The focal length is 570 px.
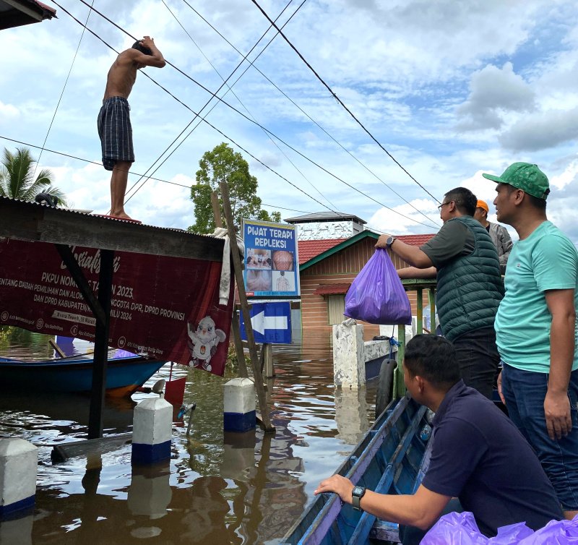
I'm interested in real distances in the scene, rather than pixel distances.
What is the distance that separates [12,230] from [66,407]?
226 inches

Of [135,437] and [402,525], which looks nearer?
[402,525]

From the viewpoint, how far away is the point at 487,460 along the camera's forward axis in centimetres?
223

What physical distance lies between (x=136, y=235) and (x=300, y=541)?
13.1 feet

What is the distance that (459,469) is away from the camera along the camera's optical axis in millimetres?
2207

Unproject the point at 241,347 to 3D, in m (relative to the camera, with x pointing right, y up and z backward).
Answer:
(-0.61, -0.97, -7.43)

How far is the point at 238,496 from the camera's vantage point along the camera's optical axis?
5008mm

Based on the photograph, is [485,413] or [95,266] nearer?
[485,413]

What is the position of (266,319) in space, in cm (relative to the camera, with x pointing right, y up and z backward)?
(-41, -86, -1058)

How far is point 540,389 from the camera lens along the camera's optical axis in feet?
8.84

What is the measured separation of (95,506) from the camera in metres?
4.79

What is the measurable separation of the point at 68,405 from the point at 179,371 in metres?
4.30

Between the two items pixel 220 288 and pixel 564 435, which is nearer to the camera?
pixel 564 435

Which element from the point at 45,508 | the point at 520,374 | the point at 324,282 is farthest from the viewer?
the point at 324,282

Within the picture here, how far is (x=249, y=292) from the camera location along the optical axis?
9875 millimetres

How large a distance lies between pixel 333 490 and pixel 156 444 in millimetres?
3951

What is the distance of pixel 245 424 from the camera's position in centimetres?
733

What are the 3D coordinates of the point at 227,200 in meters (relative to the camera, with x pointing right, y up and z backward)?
(-0.78, 0.92, -7.37)

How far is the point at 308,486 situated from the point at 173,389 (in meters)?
3.66

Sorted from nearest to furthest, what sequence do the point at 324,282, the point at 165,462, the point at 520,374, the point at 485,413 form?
1. the point at 485,413
2. the point at 520,374
3. the point at 165,462
4. the point at 324,282

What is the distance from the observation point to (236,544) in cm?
402

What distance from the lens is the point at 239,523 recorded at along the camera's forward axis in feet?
14.4

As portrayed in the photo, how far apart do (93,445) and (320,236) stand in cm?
3468
